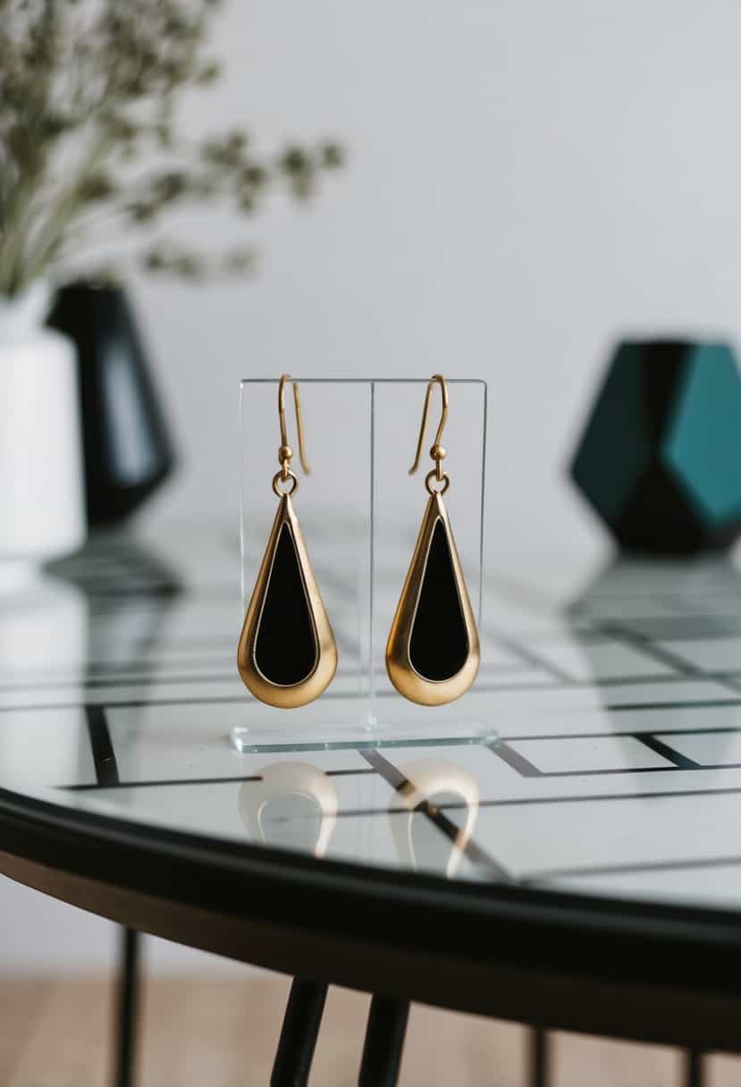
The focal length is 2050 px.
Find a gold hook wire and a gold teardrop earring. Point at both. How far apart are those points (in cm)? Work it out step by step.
Gold hook wire: at (440, 425), depth: about 36.7 cm
Gold teardrop earring: at (434, 595), depth: about 35.6 cm
Difference across the image: about 3.0 cm
Depth difference = 36.7 - 35.6 = 1.1 cm
Total distance = sqrt(difference across the image^2 + depth difference^2) = sqrt(3.0^2 + 1.1^2) = 3.2 cm
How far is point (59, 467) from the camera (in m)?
0.529
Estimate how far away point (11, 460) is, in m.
0.512
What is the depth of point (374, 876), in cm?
28.8
